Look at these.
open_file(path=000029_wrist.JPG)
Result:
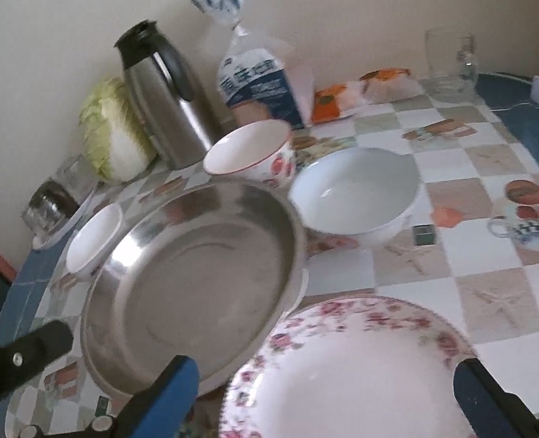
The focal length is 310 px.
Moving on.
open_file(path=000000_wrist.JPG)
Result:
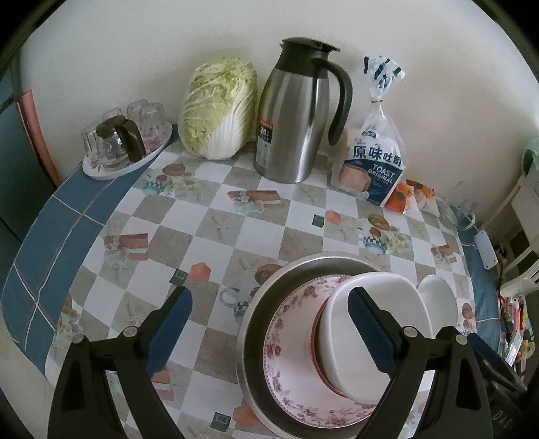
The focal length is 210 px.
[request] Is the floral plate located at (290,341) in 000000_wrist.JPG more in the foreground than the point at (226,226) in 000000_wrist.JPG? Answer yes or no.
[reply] Yes
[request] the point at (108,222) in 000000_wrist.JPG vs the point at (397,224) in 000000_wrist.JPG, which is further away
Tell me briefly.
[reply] The point at (397,224) in 000000_wrist.JPG is further.
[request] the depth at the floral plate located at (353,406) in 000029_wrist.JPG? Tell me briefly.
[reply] I'd estimate 173 mm.
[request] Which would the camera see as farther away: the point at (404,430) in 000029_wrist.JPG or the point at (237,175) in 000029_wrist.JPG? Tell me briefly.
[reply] The point at (237,175) in 000029_wrist.JPG, by depth.
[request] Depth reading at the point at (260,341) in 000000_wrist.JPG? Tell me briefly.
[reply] Close to 179 mm.
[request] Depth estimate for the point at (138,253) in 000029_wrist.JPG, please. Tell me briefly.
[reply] That's 323 mm.
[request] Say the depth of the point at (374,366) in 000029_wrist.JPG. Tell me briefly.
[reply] It's roughly 187 mm from the lens.
